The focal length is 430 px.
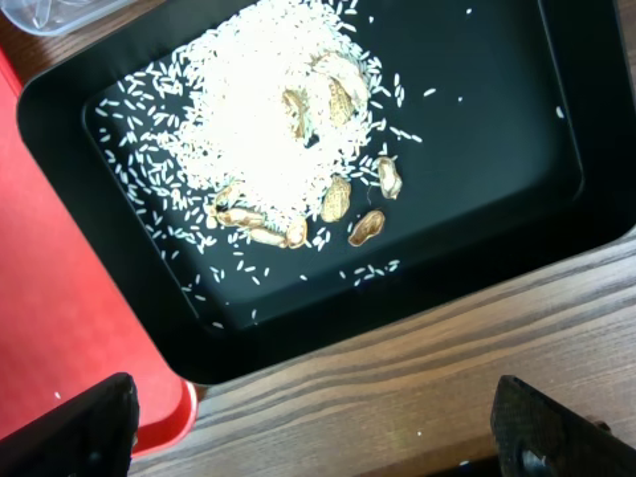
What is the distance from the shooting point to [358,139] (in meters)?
0.233

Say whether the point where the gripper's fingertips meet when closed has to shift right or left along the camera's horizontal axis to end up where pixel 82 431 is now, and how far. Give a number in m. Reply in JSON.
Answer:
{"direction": "left", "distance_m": 0.039}

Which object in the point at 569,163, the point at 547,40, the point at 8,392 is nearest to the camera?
the point at 547,40

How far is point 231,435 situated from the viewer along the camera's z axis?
0.311 metres

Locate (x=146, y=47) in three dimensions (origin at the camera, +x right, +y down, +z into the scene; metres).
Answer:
(-0.086, -0.096, 0.213)

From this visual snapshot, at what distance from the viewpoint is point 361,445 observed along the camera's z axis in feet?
1.015

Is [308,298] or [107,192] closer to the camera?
[107,192]

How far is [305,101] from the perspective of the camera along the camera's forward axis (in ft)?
0.734

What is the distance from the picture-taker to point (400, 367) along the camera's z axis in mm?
286

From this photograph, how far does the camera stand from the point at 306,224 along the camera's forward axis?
0.251 metres

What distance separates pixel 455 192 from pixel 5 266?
28.2 cm

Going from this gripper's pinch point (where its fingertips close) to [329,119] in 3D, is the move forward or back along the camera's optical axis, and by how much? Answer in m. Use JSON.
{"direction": "forward", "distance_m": 0.132}

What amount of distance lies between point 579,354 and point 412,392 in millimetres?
110

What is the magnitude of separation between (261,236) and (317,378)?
0.108 metres

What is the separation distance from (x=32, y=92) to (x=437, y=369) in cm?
27.8

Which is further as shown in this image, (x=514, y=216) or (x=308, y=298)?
(x=308, y=298)

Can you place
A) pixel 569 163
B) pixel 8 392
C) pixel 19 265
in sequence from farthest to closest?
pixel 8 392 → pixel 19 265 → pixel 569 163

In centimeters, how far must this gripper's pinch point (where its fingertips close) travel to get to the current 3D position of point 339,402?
21.8

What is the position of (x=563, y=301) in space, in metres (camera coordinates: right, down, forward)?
(0.152, 0.039, 0.266)

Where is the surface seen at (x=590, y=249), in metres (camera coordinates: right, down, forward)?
(0.135, 0.006, 0.214)

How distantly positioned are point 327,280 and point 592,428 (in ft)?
0.656

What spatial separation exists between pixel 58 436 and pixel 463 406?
280 mm

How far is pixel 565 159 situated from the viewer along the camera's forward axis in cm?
23.6

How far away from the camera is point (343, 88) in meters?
0.220

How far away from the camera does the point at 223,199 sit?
0.248 meters

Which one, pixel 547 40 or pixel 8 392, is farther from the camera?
pixel 8 392

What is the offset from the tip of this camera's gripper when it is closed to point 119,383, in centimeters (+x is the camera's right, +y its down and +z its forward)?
(-3.9, -0.5, -0.8)
